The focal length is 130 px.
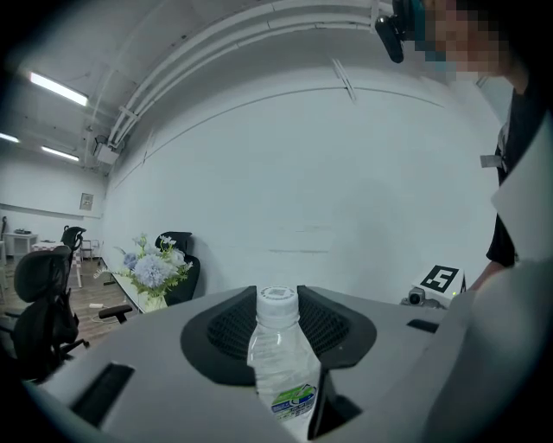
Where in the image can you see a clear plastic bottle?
(282,363)

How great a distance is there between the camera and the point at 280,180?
26.86 inches

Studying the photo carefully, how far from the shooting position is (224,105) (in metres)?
0.903

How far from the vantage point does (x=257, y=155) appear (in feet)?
2.432

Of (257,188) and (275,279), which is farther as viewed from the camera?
(257,188)

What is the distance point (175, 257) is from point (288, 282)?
511 mm

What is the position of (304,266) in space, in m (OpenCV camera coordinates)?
(0.136, 0.210, 0.603)

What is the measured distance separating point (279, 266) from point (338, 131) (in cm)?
82.2

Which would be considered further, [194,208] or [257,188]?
[194,208]

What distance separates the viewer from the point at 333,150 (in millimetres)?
618

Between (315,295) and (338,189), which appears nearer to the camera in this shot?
(315,295)

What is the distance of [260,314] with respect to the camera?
9.6 cm

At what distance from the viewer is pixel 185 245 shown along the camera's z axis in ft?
2.472

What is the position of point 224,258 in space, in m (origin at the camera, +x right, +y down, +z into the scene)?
(-0.311, 0.214, 0.736)

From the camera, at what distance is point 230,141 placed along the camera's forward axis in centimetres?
81.9

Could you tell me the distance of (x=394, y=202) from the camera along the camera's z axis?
511 millimetres

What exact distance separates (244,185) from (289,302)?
28.78 inches

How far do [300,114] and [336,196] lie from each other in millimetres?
593
